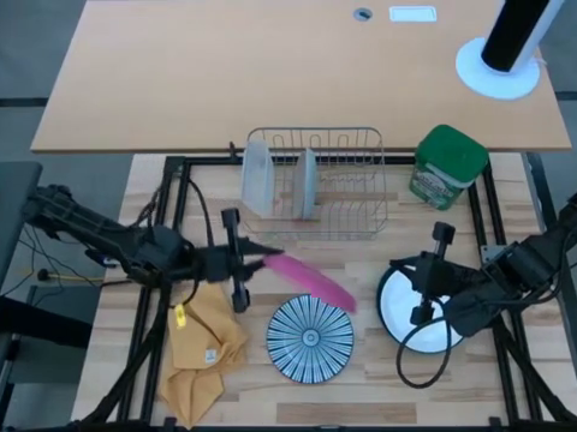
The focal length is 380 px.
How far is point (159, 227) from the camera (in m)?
0.60
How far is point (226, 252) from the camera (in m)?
0.65
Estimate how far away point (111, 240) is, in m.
0.67
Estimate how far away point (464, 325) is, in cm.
53.6
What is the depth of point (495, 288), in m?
0.54
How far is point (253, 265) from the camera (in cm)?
65.7
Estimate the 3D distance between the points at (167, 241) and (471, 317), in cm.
45.8
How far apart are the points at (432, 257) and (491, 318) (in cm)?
15.6
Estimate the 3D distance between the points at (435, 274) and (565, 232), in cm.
20.7
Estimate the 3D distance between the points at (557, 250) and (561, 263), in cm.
2.2
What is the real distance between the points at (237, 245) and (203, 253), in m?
0.07
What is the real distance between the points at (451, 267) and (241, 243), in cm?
34.5
